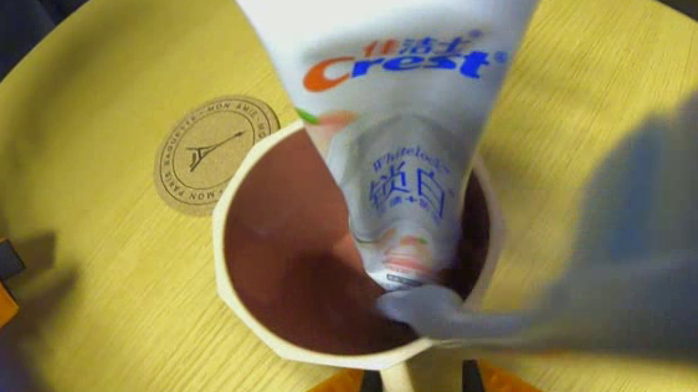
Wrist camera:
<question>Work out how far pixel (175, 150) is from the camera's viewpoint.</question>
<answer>~0.258 m.</answer>
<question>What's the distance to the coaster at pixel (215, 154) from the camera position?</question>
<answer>~0.247 m.</answer>
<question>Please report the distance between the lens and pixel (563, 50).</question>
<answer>~0.220 m.</answer>
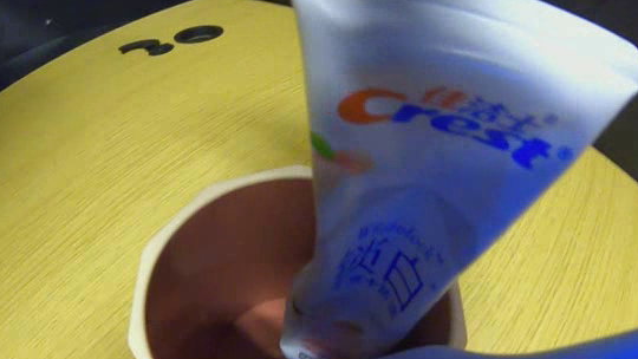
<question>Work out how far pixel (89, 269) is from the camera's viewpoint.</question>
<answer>~0.193 m.</answer>
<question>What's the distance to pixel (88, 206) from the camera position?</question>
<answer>~0.227 m.</answer>
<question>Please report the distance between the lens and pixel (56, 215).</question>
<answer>~0.221 m.</answer>
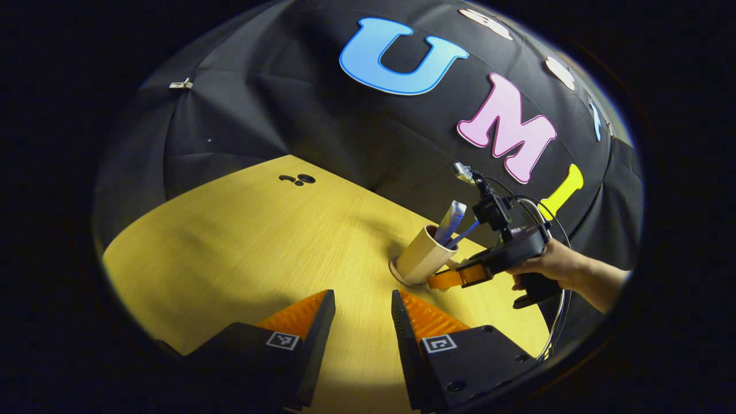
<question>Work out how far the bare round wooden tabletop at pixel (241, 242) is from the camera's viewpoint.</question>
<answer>~0.218 m.</answer>
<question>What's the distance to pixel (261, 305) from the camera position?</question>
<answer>~0.160 m.</answer>
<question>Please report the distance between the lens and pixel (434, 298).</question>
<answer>~0.303 m.</answer>
